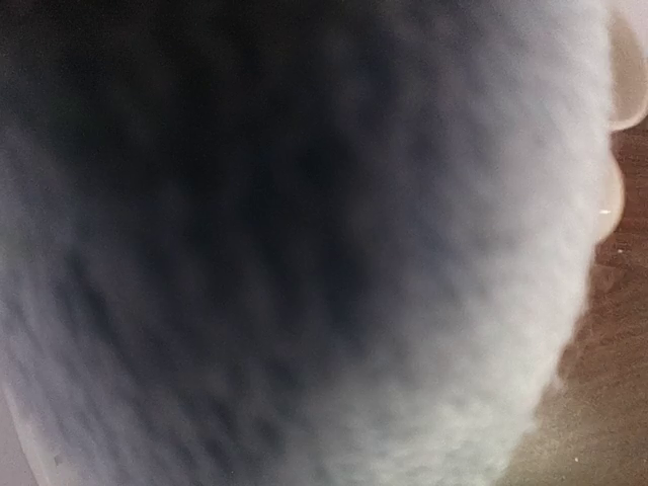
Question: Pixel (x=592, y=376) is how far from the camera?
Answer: 8.9 inches

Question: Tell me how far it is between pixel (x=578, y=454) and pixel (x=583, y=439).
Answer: 0.6 inches

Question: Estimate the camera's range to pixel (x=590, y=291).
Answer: 8.9 inches

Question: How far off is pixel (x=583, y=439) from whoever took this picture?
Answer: 8.9 inches

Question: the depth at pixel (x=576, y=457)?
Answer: 8.9 inches

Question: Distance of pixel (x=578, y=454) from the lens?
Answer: 8.9 inches

